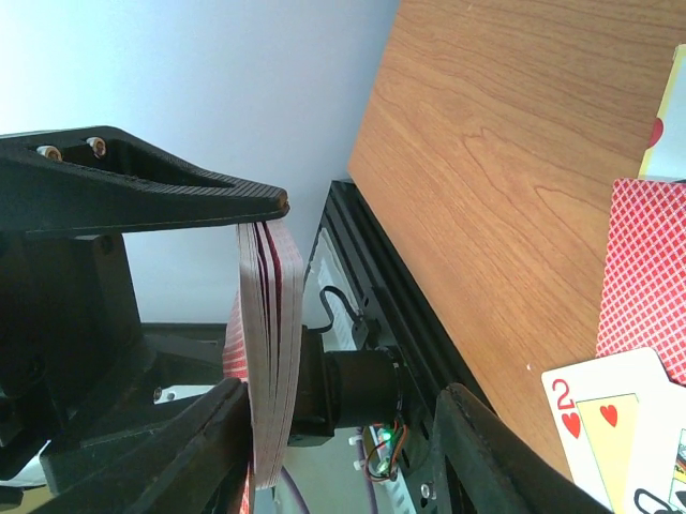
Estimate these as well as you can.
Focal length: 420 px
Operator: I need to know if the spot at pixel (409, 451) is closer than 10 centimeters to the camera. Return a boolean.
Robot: false
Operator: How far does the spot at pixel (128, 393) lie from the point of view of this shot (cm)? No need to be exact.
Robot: approx. 15 centimeters
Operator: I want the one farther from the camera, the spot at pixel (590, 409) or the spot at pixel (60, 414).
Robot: the spot at pixel (590, 409)
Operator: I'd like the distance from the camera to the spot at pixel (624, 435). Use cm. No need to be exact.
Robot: approx. 18 centimeters
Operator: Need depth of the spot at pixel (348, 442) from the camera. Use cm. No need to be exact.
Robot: approx. 45 centimeters
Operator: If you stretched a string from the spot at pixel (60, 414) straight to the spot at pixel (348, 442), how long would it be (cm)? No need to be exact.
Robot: approx. 37 centimeters
